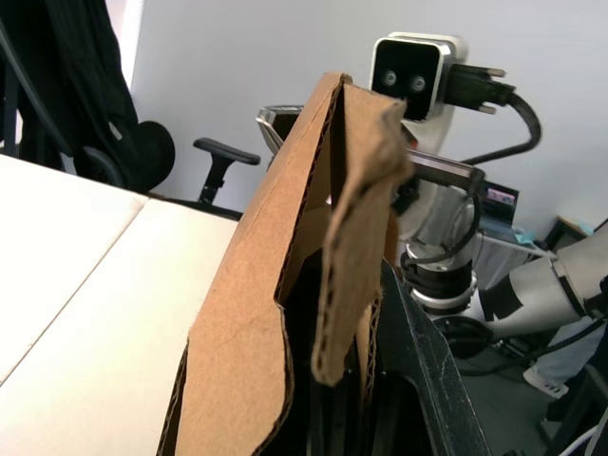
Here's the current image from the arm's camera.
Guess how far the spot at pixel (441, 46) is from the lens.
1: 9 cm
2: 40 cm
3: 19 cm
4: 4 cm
3
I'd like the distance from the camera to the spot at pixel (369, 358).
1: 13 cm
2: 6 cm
2
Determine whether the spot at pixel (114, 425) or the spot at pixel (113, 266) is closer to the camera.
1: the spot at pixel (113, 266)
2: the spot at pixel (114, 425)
2
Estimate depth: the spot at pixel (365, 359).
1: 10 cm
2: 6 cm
2
